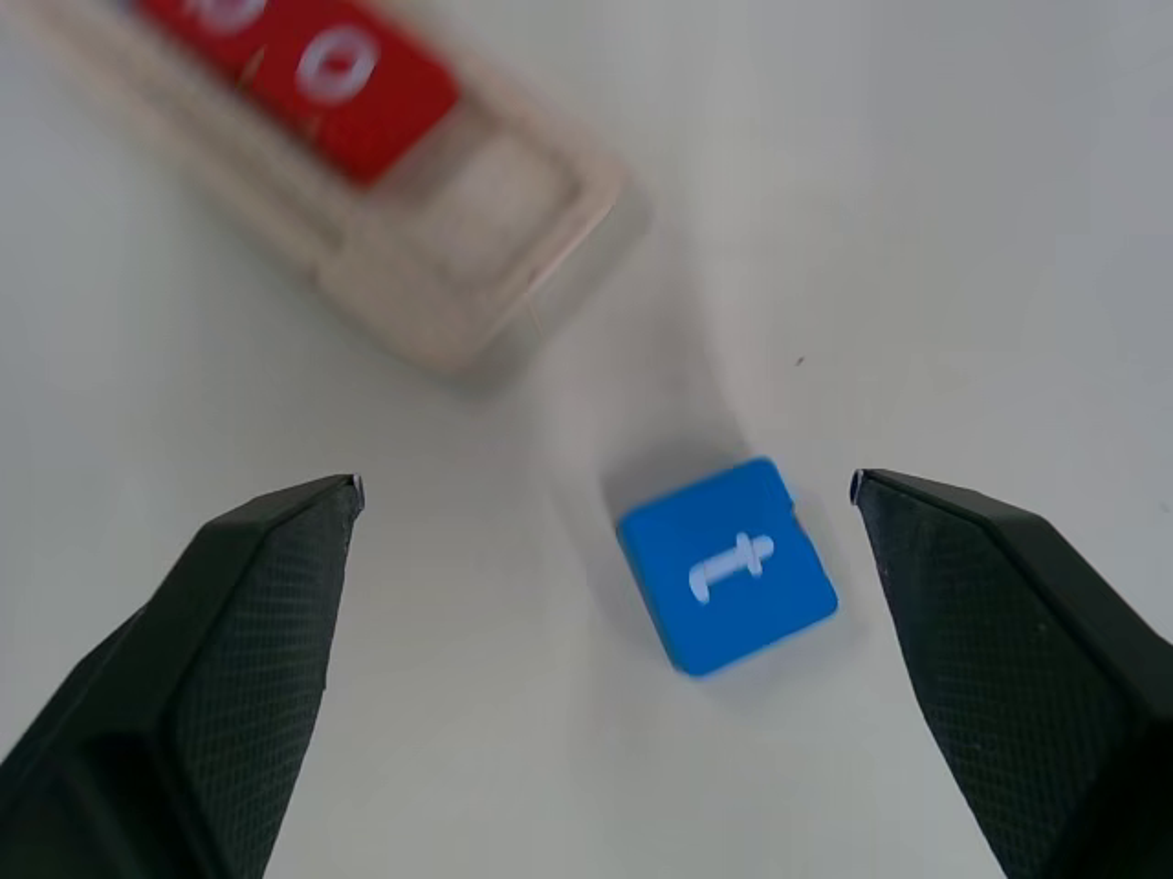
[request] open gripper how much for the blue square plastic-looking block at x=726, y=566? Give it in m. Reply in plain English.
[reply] I'd estimate 0.032 m.
